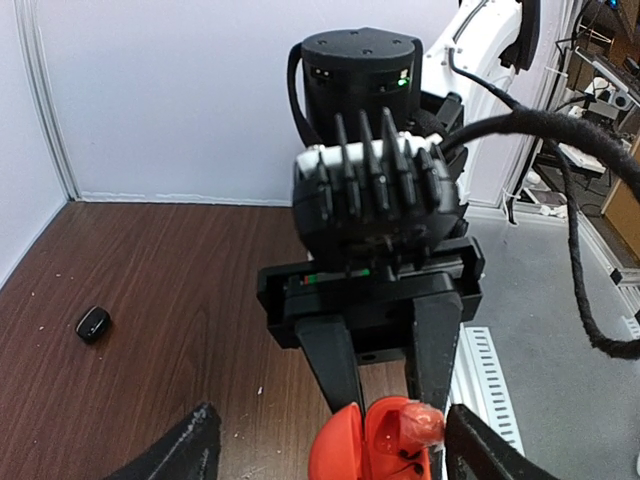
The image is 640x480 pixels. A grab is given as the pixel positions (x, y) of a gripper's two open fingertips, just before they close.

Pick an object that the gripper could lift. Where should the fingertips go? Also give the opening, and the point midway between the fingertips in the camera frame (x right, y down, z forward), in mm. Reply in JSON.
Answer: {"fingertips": [[75, 342], [115, 311]], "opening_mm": 77, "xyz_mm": [-328, 108, 388]}

